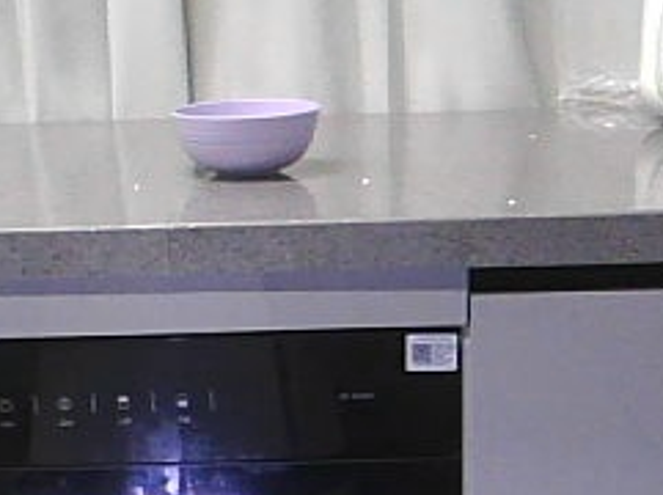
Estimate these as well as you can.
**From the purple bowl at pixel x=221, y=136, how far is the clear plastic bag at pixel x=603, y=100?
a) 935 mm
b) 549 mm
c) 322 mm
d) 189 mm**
b)

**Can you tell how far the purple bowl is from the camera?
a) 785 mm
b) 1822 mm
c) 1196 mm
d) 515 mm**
c)

